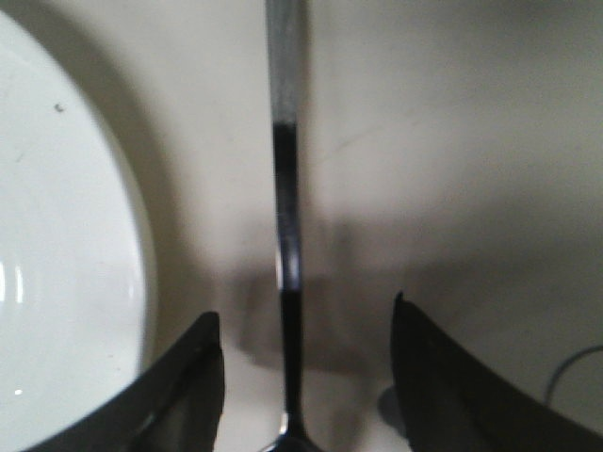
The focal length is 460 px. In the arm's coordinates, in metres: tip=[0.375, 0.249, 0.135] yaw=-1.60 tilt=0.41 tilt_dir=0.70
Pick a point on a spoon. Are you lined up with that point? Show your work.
Spoon: at (287, 289)
Going straight down, the gripper lands at: (323, 326)
Offset right in the image ≈ -0.010 m
Offset up in the image ≈ 0.011 m
Image right, in the arm's axes = (cos(yaw), sin(yaw)) = (cos(-1.60), sin(-1.60)) = (-0.029, -1.000)
Image up, in the arm's axes = (-sin(yaw), cos(yaw)) = (1.000, -0.029)
Move = offset right × image right + offset up × image up = -0.010 × (-0.029, -1.000) + 0.011 × (1.000, -0.029) = (0.011, 0.010) m
New position = tip + move = (0.375, 0.249) + (0.011, 0.010) = (0.386, 0.259) m
Length of the move = √(0.011² + 0.010²) = 0.015 m
Lined up (within 0.02 m)? 0.015 < 0.02, so yes
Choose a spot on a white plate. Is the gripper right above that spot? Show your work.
White plate: at (78, 294)
Going straight down, the gripper lands at: (323, 326)
Offset right in the image ≈ -0.076 m
Offset up in the image ≈ 0.008 m
Image right, in the arm's axes = (cos(yaw), sin(yaw)) = (cos(-1.60), sin(-1.60)) = (-0.029, -1.000)
Image up, in the arm's axes = (-sin(yaw), cos(yaw)) = (1.000, -0.029)
Move = offset right × image right + offset up × image up = -0.076 × (-0.029, -1.000) + 0.008 × (1.000, -0.029) = (0.010, 0.076) m
New position = tip + move = (0.375, 0.249) + (0.010, 0.076) = (0.385, 0.325) m
Length of the move = √(0.010² + 0.076²) = 0.077 m
Lined up (within 0.02 m)? 0.077 ≥ 0.02, so no
